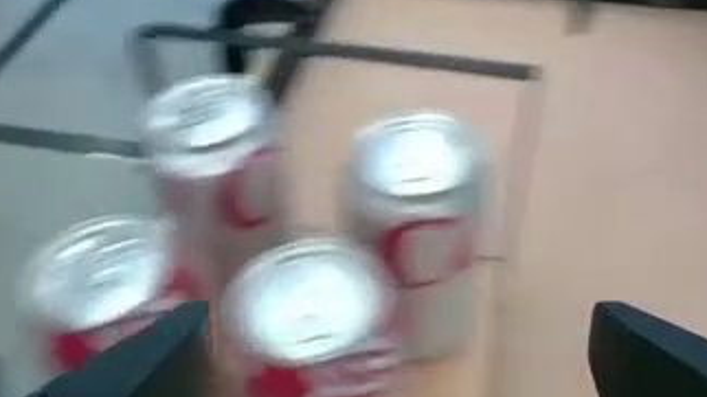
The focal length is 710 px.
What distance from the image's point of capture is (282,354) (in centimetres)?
24.4

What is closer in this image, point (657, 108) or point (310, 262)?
point (310, 262)

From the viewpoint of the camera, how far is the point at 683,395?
8.3 cm

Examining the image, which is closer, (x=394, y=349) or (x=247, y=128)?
(x=394, y=349)

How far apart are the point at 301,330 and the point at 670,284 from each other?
0.318m

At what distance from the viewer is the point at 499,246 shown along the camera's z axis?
1.643ft

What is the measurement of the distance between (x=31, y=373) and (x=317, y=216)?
40.26 inches

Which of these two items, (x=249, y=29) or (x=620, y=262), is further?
(x=249, y=29)

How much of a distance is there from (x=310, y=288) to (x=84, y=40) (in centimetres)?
210.5

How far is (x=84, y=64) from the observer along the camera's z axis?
203.9 centimetres

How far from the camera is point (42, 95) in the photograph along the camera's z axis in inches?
76.43

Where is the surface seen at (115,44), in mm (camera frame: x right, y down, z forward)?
(-712, -458, 2108)

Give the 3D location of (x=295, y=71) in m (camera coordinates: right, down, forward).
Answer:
(-0.055, -0.119, 0.668)

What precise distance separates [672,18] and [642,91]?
135mm

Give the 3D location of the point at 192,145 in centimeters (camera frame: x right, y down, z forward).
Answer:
(-7.6, -2.5, 33.4)

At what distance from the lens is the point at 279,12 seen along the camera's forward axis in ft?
2.293

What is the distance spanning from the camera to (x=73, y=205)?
5.407 ft

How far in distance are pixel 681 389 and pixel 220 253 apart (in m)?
0.295

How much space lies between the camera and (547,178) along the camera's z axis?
0.549m

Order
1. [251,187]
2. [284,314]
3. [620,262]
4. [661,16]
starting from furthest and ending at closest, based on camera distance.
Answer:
[661,16], [620,262], [251,187], [284,314]

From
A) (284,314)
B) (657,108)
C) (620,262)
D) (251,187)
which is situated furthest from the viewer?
(657,108)

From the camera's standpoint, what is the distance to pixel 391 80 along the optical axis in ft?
2.141

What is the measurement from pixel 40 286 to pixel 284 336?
99mm
